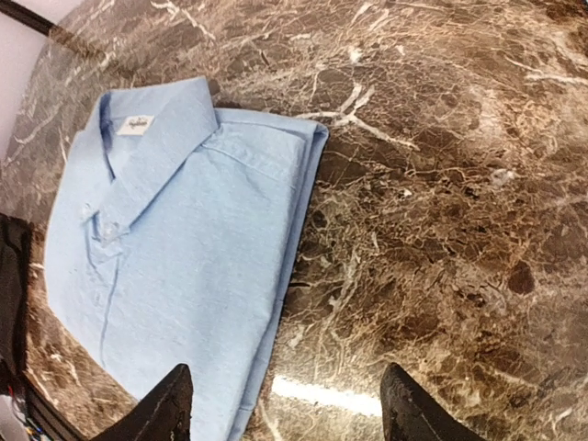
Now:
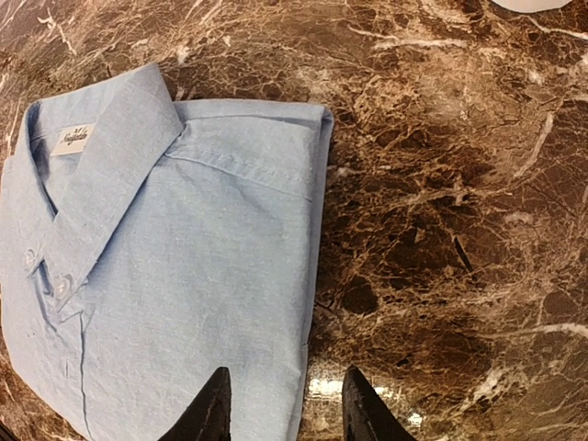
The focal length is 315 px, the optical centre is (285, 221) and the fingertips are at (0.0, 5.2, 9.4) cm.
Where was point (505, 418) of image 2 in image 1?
out of view
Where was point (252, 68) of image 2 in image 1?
[429, 78]
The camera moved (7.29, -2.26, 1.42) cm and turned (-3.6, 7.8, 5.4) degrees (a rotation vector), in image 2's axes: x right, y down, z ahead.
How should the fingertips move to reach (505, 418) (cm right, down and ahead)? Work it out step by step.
Same point in image 1: out of view, so can't triangulate
Estimated depth ~ 10.6 cm
Right of the camera ~ 10.7 cm
Down from the camera ~ 9.6 cm
From the fingertips = (right, down, depth) - fingertips = (10.7, 9.6, 10.6) - (0.0, 5.2, 9.4) = (10.7, 4.4, 1.2) cm
Would closing now pinch that exact spot? no
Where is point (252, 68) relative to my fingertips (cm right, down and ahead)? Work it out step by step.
Same point in image 1: (429, 78)
Lens distortion: too large to triangulate
Estimated depth ~ 15.3 cm
Right of the camera ~ -1.8 cm
Down from the camera ~ -8.1 cm
From the fingertips = (right, down, depth) - fingertips = (-1.8, -8.1, 15.3) - (0.0, 5.2, 9.4) = (-1.8, -13.3, 5.9) cm
Would closing now pinch that exact spot? no
